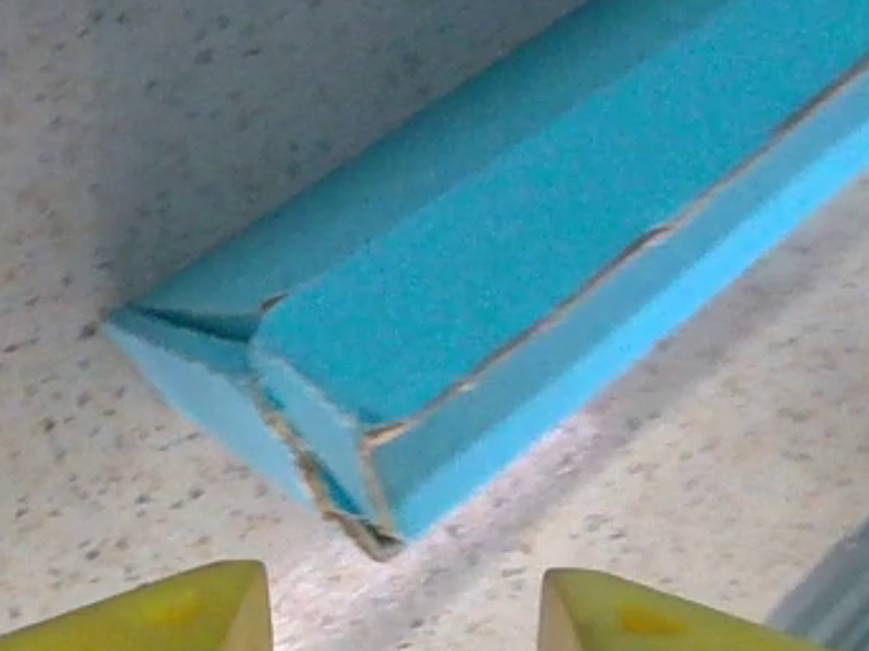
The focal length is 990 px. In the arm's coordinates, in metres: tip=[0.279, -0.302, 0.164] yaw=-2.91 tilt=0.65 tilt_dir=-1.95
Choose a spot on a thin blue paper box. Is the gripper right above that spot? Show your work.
Thin blue paper box: at (381, 340)
Spot straight below the gripper: (147, 429)
Gap right in the picture ≈ 0.001 m
Gap up in the picture ≈ 0.025 m
Picture right, in the arm's axes = (cos(yaw), sin(yaw)) = (cos(-2.91), sin(-2.91)) = (-0.973, -0.230)
Picture up, in the arm's axes = (-sin(yaw), cos(yaw)) = (0.230, -0.973)
Move = gap right × picture right + gap up × picture up = 0.001 × (-0.973, -0.230) + 0.025 × (0.230, -0.973) = (0.005, -0.025) m
New position = tip + move = (0.279, -0.302) + (0.005, -0.025) = (0.284, -0.327) m
Distance to move = √(0.005² + (-0.025)²) = 0.025 m
Lined up (within 0.02 m)? 0.025 ≥ 0.02, so no
